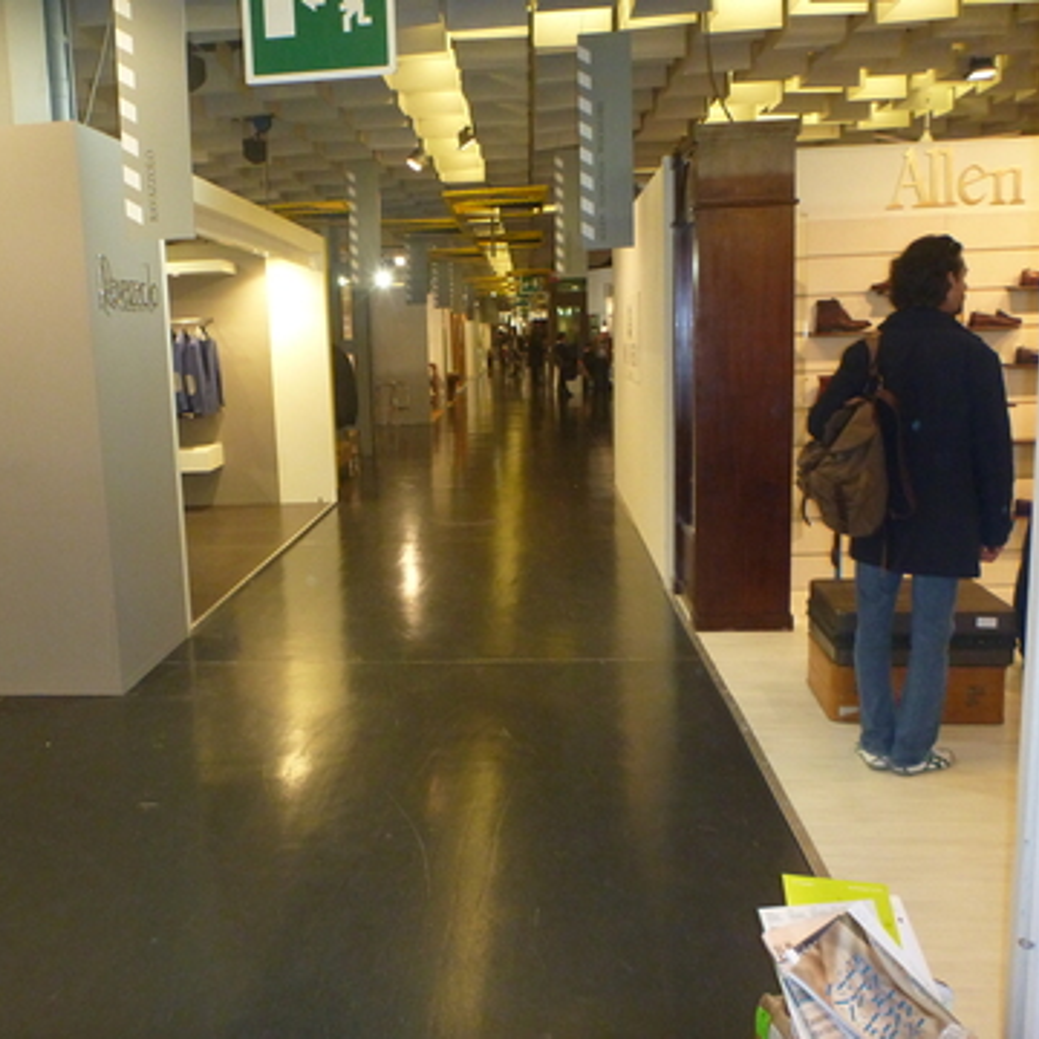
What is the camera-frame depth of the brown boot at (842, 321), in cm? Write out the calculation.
Edge pixels: (813, 324), (871, 324)
Physical size parallel to the image plane ~ 31.8 cm
Size in the image = 871 - 813 = 58 px
Focal length ~ 1120 px
Depth = focal length * physical size / size in the image = 1120 * 31.8 / 58 = 614.1 cm
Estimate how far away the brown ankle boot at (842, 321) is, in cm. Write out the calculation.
Edge pixels: (813, 322), (871, 322)
Physical size parallel to the image plane ~ 31.4 cm
Size in the image = 871 - 813 = 58 px
Depth = focal length * physical size / size in the image = 1120 * 31.4 / 58 = 606.3 cm
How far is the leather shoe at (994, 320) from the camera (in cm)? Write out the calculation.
Edge pixels: (967, 322), (1021, 319)
Physical size parallel to the image plane ~ 28.7 cm
Size in the image = sqrt((1021 - 967)**2 + (322 - 319)**2) = 54 px
Depth = focal length * physical size / size in the image = 1120 * 28.7 / 54 = 595.3 cm
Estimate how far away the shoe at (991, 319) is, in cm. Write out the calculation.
Edge pixels: (967, 322), (1021, 319)
Physical size parallel to the image plane ~ 29.4 cm
Size in the image = sqrt((1021 - 967)**2 + (322 - 319)**2) = 54 px
Depth = focal length * physical size / size in the image = 1120 * 29.4 / 54 = 609.8 cm
